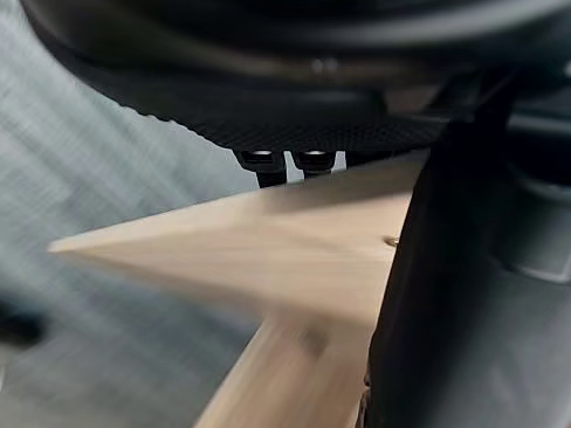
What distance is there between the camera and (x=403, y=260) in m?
0.06

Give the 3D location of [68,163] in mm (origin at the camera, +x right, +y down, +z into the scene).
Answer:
(-348, -79, 636)

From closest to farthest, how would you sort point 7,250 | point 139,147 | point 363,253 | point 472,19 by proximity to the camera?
1. point 472,19
2. point 363,253
3. point 7,250
4. point 139,147

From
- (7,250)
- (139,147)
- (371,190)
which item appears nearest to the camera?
(371,190)

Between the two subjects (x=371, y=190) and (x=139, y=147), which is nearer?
(x=371, y=190)

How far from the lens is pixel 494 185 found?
0.04 meters

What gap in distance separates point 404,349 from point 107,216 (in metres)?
0.69

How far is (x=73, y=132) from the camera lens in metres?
0.64

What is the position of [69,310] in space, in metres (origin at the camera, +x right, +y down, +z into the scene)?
(-0.350, 0.160, 0.612)

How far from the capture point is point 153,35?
0.05 m

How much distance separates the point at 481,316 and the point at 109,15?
2.45 inches

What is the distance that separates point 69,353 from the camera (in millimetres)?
604

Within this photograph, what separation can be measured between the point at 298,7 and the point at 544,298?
0.05 metres

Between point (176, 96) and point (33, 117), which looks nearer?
point (176, 96)

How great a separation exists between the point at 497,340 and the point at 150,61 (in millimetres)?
61

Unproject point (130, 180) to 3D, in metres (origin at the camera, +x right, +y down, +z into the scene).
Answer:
(-0.277, -0.057, 0.691)

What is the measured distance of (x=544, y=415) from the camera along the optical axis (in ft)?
0.15

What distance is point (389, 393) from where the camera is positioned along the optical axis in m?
0.06

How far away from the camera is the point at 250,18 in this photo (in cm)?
4.5

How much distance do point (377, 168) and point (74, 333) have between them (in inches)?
26.43

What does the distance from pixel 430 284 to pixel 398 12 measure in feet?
0.12

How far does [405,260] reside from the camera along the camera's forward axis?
0.193 feet

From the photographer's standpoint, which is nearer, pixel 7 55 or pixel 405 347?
pixel 405 347
